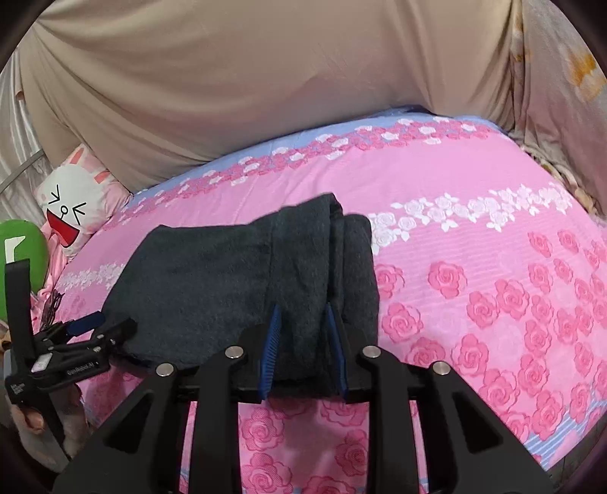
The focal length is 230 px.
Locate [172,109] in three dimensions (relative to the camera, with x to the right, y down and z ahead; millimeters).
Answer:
(-316, -336, 428)

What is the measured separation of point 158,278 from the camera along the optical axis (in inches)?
8.91

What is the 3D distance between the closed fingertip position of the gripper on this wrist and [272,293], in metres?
0.033

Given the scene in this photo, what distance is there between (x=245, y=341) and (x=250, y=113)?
52.2 centimetres

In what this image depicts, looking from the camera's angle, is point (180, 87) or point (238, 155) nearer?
point (180, 87)

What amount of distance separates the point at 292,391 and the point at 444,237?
7.47 inches

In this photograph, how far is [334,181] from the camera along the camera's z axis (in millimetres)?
327

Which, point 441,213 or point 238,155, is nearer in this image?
point 441,213

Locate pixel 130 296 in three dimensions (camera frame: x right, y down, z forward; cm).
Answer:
(-20.4, 5.8, 21.6)

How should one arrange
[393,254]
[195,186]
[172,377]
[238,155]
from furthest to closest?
[238,155], [195,186], [393,254], [172,377]

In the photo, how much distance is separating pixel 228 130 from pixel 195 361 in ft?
1.749

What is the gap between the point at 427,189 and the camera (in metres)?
0.256

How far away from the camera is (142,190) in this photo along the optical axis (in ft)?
2.297

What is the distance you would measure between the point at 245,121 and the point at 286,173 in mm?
222

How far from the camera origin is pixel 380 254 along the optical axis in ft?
0.681

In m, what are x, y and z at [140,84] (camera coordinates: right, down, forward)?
(-0.395, -0.396, 0.356)

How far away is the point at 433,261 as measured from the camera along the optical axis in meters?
0.183

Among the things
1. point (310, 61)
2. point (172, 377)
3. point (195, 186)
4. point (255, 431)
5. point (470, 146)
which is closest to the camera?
point (172, 377)

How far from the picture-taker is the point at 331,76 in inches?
15.51

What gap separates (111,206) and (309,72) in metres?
0.772

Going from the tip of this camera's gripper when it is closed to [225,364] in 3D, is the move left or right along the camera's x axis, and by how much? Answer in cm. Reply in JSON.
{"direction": "left", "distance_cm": 2.7}

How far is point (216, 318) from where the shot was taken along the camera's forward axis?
0.165 m

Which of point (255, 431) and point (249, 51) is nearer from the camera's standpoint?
point (255, 431)

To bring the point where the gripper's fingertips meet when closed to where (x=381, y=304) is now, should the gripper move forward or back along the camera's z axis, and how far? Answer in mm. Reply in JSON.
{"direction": "forward", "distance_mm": 42}

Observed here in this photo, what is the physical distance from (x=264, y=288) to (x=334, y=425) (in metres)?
0.109

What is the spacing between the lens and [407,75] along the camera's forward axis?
0.375m

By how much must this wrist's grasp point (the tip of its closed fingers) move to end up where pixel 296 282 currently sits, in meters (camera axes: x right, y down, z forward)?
(-0.005, -0.014, 0.021)
